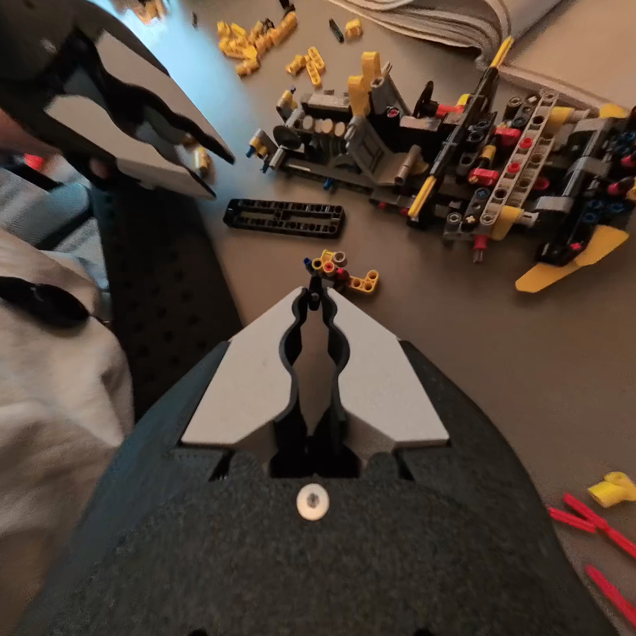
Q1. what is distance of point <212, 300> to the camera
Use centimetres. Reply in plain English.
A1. Approximately 19.9 cm.

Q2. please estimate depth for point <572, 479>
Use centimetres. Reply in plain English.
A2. Its depth is about 12.4 cm.

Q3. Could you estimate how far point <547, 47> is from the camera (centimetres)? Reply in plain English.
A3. Estimated at 17.8 cm.

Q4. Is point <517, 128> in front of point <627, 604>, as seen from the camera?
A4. nope

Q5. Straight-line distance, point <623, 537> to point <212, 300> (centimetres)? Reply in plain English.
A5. Approximately 24.8 cm.

